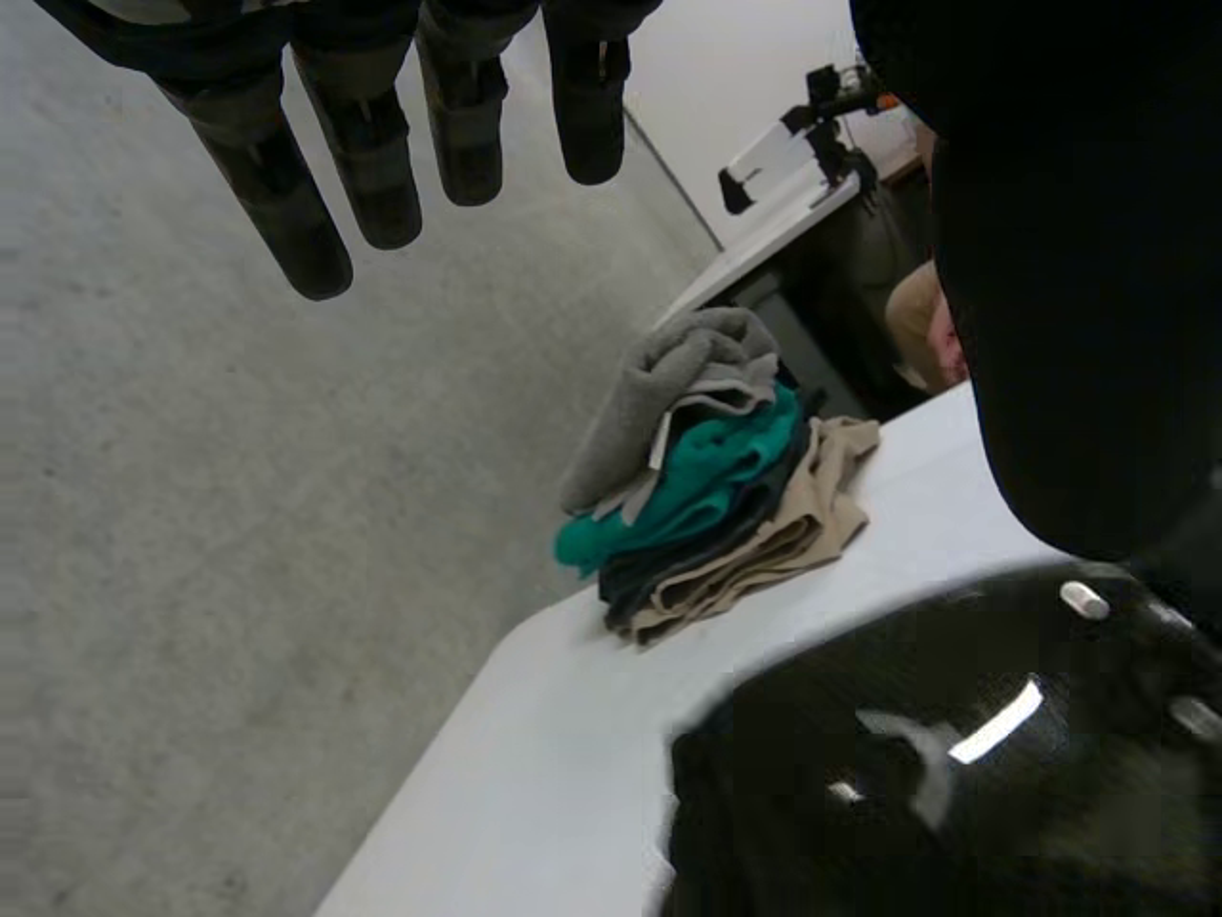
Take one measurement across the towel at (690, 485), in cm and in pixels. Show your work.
Physical size ~ 24.2 cm
Endpoints: (581, 569), (797, 404)
Size in pixels = sqrt((797 - 581)**2 + (569 - 404)**2) = 272 px
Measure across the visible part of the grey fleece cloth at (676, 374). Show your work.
Physical size ~ 21.0 cm
Endpoints: (569, 469), (747, 312)
Size in pixels = sqrt((747 - 569)**2 + (469 - 312)**2) = 237 px
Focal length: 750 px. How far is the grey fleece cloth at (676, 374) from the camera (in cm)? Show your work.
Distance = focal length * physical size / size in pixels = 750 * 21.0 / 237 = 66.5 cm
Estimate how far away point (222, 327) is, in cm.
87.3
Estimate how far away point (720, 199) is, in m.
2.534
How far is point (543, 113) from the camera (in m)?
2.010
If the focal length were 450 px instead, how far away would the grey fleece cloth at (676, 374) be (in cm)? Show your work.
Distance = focal length * physical size / size in pixels = 450 * 21.0 / 237 = 39.9 cm
